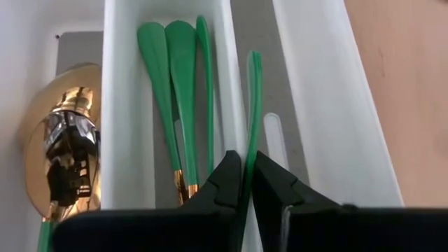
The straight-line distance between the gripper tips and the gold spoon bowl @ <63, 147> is 9.3 cm.
